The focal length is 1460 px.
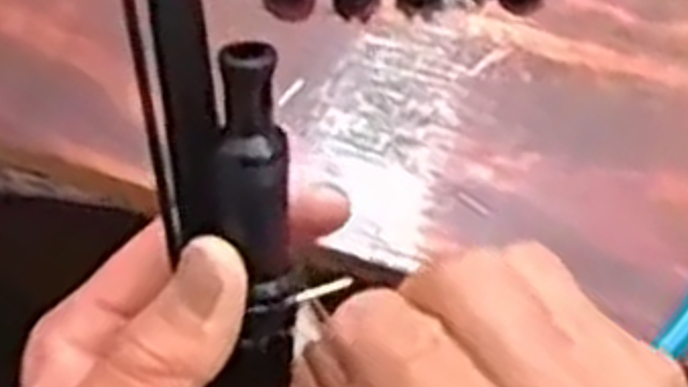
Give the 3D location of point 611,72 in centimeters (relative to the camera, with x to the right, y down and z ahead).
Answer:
(10.0, -4.5, 54.1)

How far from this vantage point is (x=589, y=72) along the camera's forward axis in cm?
54.3

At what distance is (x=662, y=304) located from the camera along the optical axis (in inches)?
19.10

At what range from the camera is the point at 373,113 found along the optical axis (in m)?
0.53

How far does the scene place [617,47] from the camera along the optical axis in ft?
1.79

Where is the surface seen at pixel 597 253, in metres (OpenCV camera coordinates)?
(0.087, 0.021, 0.500)

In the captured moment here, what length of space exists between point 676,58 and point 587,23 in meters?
0.04

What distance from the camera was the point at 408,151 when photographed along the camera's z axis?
1.727 ft

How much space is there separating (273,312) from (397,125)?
18.8cm

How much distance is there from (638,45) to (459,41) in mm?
67

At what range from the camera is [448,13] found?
0.55 m

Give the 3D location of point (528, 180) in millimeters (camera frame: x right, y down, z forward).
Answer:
(66, -5, 520)

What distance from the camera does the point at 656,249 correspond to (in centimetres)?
49.7

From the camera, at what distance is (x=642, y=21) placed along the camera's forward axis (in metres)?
0.55

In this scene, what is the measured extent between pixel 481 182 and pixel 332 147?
2.14 inches

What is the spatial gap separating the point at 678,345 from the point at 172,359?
194mm

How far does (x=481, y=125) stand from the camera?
53.3cm
